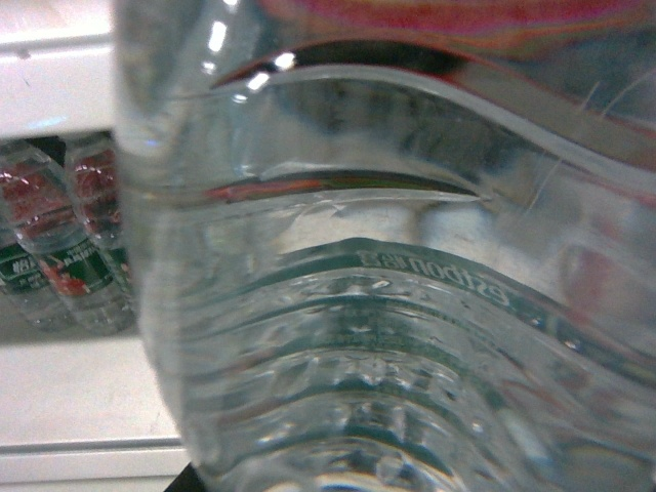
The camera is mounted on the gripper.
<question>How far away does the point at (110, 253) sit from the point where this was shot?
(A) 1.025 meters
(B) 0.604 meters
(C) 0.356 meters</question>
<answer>(C)</answer>
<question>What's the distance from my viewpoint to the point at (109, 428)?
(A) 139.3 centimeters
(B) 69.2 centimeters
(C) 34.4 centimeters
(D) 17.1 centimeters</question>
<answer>(C)</answer>
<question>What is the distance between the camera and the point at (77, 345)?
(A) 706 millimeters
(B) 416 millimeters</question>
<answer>(B)</answer>
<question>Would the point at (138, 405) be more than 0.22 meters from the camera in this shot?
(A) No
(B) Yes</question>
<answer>(B)</answer>
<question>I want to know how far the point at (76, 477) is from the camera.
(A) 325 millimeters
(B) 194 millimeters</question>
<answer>(A)</answer>
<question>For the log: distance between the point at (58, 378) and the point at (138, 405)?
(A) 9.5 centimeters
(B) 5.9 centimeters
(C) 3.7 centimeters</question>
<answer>(A)</answer>
